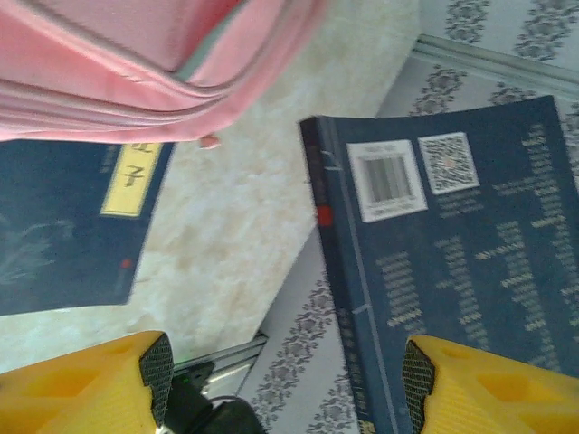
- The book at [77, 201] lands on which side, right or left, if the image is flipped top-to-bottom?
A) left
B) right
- A
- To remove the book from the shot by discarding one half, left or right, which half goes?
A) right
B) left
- B
